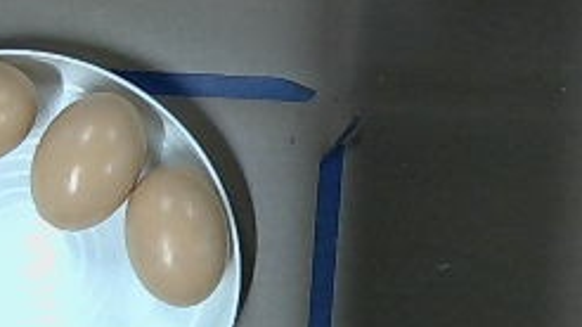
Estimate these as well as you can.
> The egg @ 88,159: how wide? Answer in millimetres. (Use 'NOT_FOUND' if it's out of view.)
55 mm
